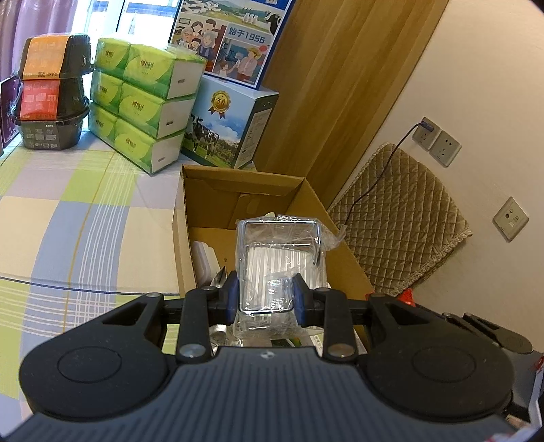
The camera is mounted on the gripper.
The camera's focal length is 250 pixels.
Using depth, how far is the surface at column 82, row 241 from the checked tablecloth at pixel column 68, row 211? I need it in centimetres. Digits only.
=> 7.7
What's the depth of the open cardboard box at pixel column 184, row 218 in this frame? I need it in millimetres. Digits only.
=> 281
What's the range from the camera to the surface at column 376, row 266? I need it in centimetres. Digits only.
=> 73.6
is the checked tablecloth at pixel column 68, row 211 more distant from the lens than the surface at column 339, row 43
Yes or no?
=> No.
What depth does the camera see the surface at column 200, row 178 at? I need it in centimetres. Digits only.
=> 36.1
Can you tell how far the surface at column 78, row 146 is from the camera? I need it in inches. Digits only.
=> 18.0
